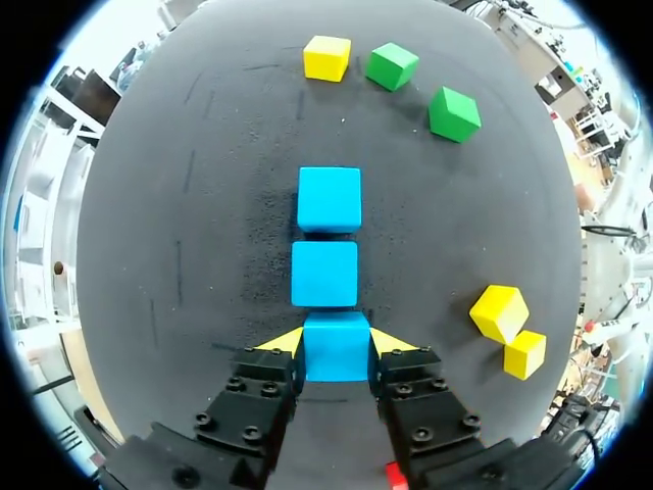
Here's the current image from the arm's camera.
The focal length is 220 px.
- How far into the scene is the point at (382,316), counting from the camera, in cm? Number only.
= 12.6
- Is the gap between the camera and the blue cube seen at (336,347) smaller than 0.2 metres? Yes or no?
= yes
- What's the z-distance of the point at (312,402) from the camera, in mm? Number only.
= 120
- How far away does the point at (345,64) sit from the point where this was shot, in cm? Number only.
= 12.7
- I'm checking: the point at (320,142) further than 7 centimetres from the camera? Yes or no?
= yes
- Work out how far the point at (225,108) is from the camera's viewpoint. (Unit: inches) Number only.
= 5.2
